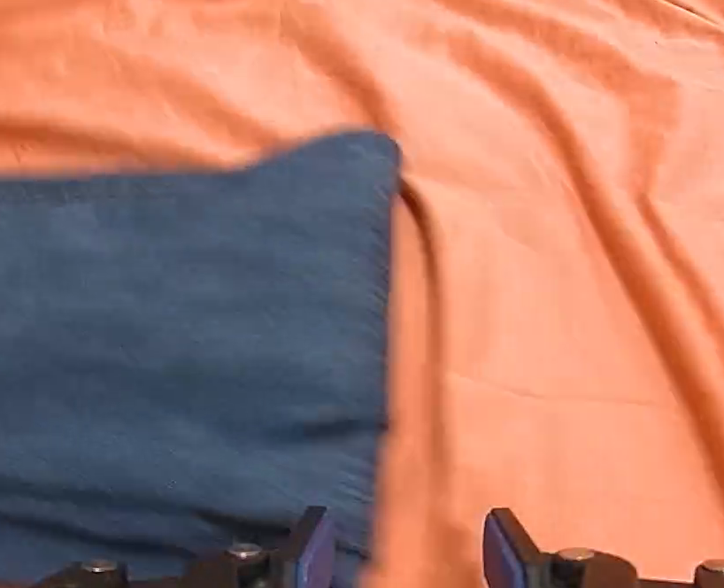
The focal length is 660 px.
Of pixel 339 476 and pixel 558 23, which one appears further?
pixel 558 23

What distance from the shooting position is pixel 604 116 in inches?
13.83

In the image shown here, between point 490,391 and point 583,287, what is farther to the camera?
point 583,287

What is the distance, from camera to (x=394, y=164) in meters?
0.29

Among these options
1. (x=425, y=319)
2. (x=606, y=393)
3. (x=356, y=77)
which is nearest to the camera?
(x=606, y=393)

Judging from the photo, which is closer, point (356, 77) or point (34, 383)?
point (34, 383)

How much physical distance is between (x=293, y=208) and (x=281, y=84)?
149 mm

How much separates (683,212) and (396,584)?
0.22m

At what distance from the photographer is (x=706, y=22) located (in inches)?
17.34

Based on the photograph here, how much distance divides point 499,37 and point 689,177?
0.606ft

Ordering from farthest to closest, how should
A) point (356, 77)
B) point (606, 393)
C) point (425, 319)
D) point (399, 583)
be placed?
1. point (356, 77)
2. point (425, 319)
3. point (606, 393)
4. point (399, 583)

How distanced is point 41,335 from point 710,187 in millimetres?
330

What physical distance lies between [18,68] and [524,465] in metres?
0.50

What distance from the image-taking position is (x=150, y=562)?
0.19 m

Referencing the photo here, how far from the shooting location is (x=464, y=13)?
46.7 cm

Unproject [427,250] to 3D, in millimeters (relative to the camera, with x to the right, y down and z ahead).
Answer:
(28, -19, 283)

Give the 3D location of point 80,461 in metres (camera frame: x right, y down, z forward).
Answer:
(-0.099, 0.056, 0.210)

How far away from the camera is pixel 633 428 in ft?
0.70

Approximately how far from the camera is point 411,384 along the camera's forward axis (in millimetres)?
233

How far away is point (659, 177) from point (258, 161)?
202mm

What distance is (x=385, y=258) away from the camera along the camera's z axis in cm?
26.4

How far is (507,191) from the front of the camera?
306 mm

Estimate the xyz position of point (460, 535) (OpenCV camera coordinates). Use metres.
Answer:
(0.030, 0.074, 0.191)
